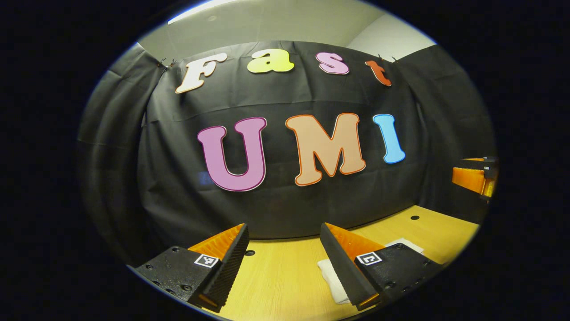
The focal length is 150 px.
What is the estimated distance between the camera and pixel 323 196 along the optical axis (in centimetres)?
55.6

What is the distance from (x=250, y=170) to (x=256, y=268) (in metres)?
0.436

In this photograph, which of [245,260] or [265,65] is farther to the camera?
[265,65]

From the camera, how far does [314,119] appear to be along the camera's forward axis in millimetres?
541

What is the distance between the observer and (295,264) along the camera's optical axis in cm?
39.8

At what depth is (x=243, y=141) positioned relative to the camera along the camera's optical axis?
1.720ft

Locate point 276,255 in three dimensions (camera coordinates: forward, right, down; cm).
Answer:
(47.5, -3.3, 43.0)

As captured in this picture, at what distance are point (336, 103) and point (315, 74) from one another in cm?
19.8

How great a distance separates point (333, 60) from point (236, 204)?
964mm

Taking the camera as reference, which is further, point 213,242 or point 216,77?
point 216,77

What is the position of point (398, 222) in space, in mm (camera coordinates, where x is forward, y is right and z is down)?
(490, 579, 339)

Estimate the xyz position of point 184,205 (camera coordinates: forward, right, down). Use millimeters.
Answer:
(517, -465, 218)

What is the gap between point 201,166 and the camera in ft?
1.694

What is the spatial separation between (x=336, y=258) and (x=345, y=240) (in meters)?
0.021

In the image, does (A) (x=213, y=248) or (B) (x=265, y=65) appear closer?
(A) (x=213, y=248)

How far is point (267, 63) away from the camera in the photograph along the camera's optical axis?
53.0cm

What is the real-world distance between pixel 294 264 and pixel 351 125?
67.8cm

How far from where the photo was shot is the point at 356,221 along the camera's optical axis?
573 mm

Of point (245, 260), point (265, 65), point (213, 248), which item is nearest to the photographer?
point (213, 248)

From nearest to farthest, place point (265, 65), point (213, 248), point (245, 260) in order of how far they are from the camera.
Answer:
point (213, 248), point (245, 260), point (265, 65)

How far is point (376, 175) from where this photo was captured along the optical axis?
55.8 cm

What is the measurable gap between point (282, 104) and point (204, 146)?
1.219 feet

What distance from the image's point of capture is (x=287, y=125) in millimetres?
532
